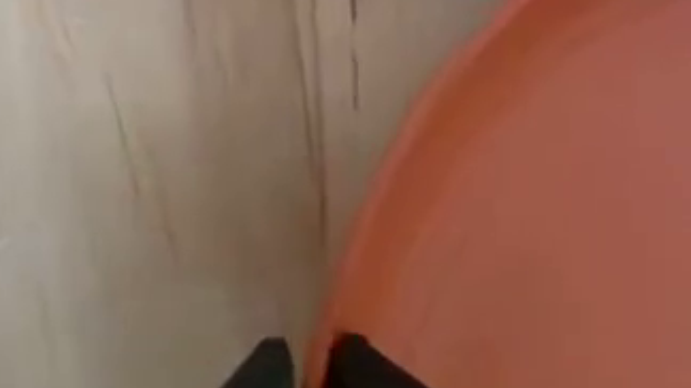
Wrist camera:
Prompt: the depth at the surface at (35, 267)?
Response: 4.2 in

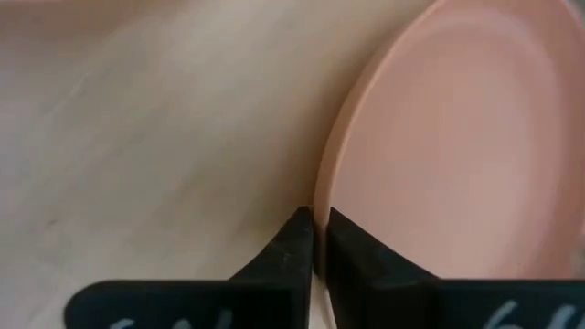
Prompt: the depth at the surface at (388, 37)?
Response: 4.6 in

